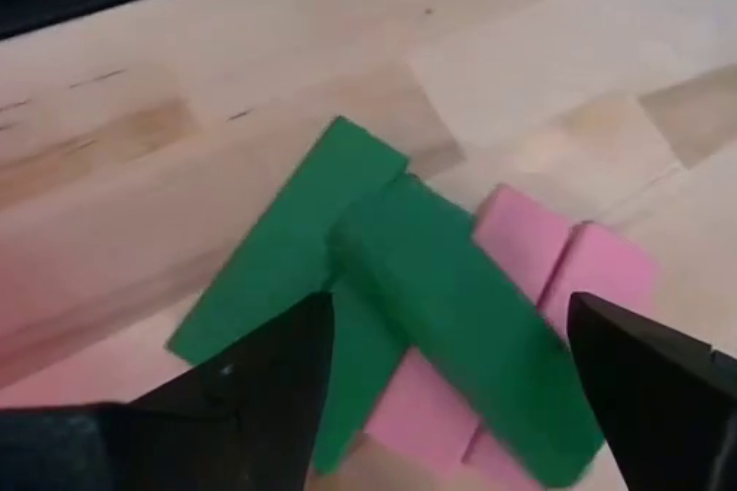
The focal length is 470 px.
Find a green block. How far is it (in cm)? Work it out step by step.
Location: (419, 267)
Edges: (362, 201), (597, 449)
Apparent size = sqrt((597 - 362)^2 + (449 - 201)^2) = 342 px
Physical size: about 8.0 cm
Distance from the camera = focal length * physical size / apparent size = 470 * 8.0 / 342 = 11.0 cm
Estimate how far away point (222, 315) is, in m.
0.110
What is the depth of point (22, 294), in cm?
11.8
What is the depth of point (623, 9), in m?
0.180
